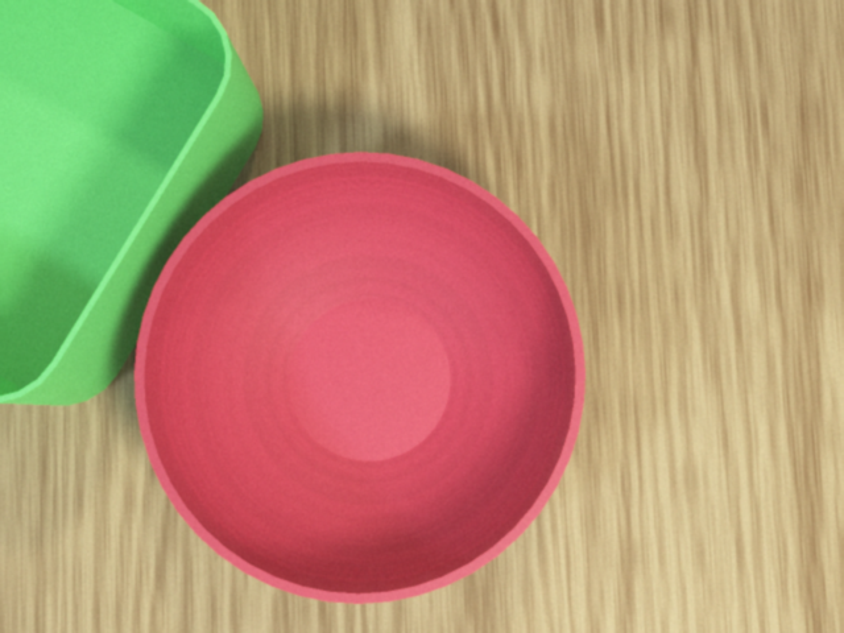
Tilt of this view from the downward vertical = 6°
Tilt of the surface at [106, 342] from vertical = 0°
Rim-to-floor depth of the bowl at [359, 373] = 0.06 m
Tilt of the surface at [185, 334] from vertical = 30°
